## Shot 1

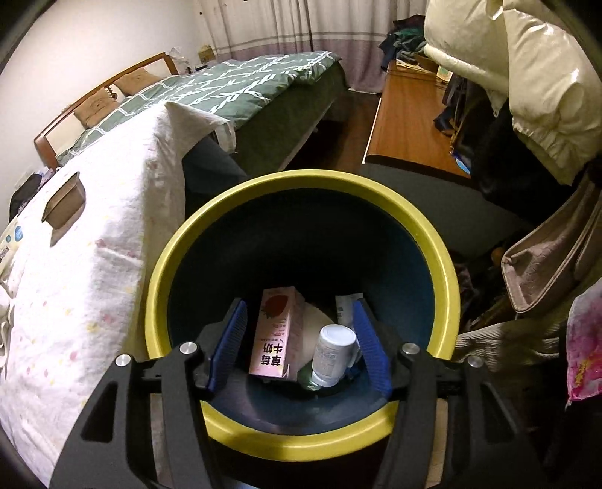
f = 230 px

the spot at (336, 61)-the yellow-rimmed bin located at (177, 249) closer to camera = yellow-rimmed bin located at (177, 249)
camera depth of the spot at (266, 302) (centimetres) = 30.1
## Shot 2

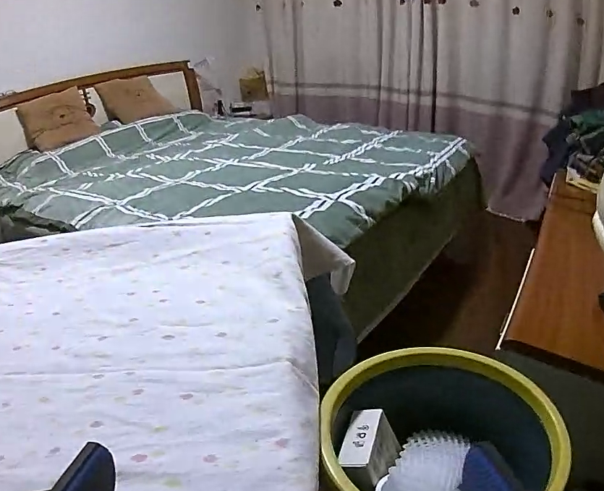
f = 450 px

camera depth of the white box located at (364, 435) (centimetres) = 38.3
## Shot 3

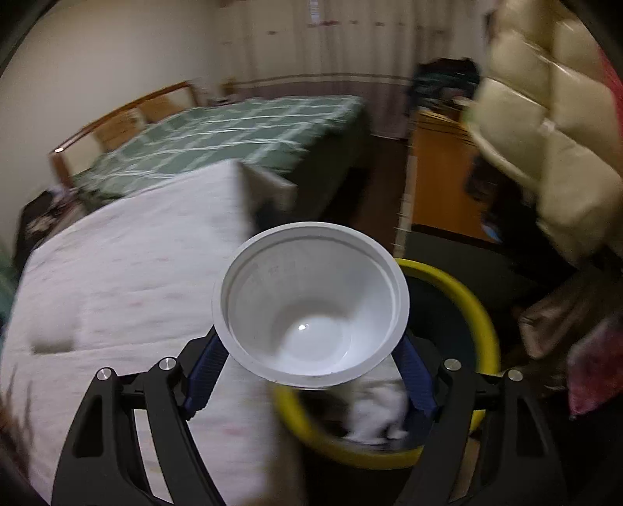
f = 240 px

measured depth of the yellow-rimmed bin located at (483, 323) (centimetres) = 20.6
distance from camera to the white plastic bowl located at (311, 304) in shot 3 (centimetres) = 13.6
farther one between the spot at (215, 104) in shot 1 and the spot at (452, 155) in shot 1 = spot at (215, 104) in shot 1
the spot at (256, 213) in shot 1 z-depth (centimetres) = 23.3
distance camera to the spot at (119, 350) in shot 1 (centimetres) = 10.2
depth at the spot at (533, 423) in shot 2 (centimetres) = 37.2
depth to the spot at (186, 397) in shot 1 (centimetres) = 5.2
